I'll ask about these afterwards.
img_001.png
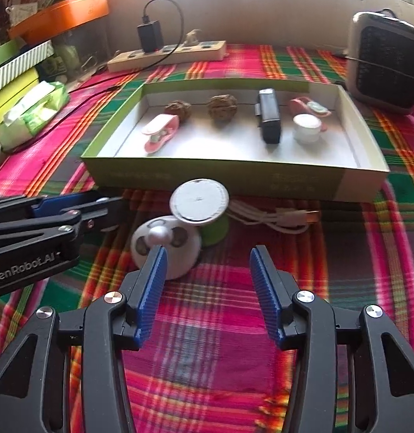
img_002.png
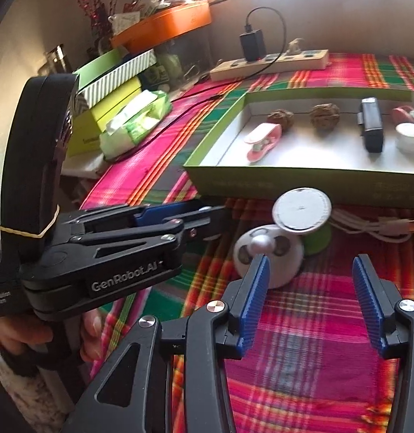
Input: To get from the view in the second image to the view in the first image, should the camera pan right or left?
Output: right
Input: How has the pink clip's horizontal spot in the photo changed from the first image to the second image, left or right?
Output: right
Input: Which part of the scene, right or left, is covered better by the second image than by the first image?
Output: left
